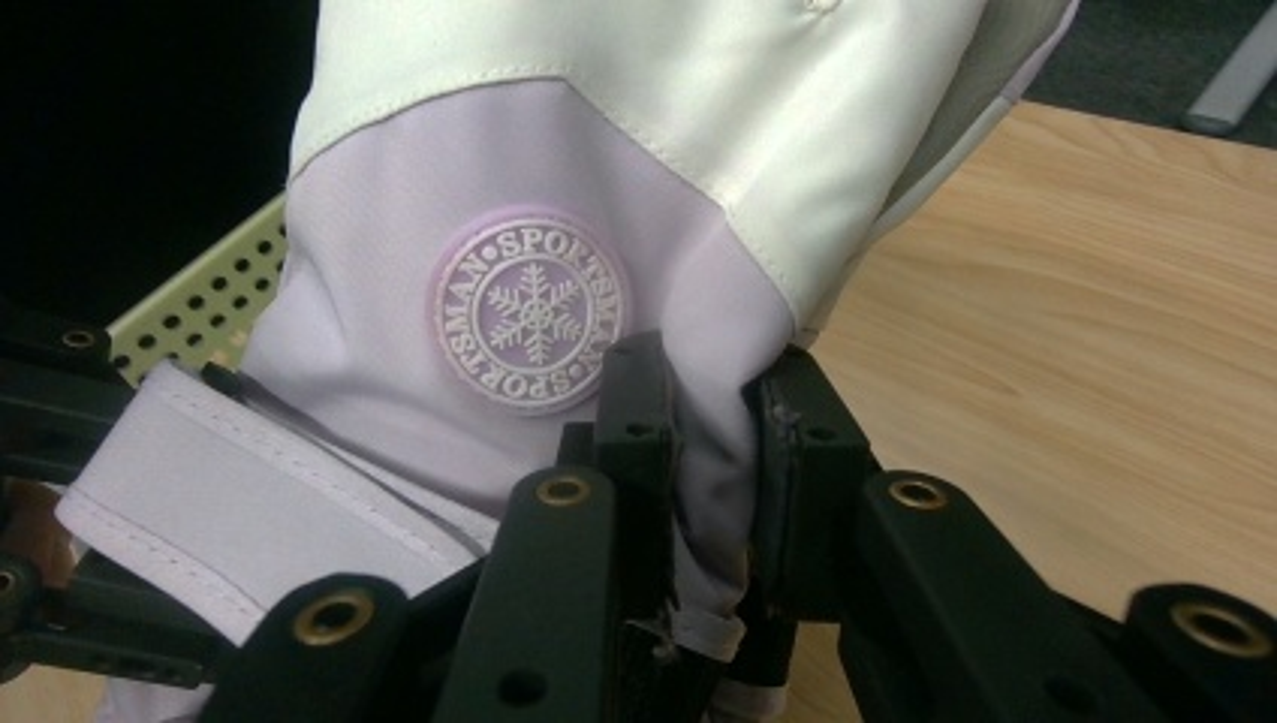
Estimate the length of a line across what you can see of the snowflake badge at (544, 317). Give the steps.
True size ≈ 2.4 cm
Edge pixels: (446, 268), (608, 349)
Apparent size = √((608 - 446)² + (349 - 268)²) = 181 px
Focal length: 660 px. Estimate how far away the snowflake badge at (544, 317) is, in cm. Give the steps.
Distance from the camera = focal length · true size / apparent size = 660 · 2.4 / 181 = 8.8 cm
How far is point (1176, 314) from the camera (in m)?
0.284
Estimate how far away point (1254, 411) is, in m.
0.253
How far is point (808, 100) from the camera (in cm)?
8.2
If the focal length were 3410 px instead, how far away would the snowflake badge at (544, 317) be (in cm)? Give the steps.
Distance from the camera = focal length · true size / apparent size = 3410 · 2.4 / 181 = 45.2 cm
